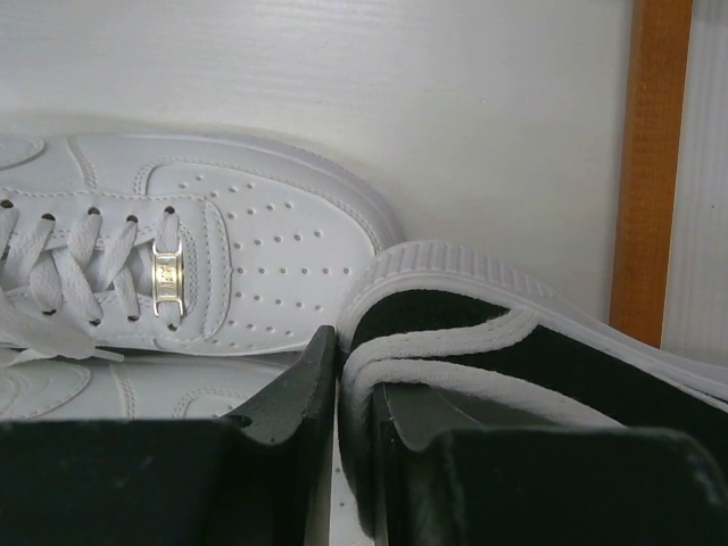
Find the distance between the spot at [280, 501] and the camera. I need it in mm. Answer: around 52 mm
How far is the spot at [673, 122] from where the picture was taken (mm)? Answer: around 186 mm
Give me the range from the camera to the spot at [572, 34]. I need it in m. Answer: around 0.204 m
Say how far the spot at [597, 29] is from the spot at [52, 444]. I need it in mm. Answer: around 249 mm
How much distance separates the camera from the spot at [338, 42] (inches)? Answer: around 8.3 in
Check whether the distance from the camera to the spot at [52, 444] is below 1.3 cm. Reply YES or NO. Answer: NO
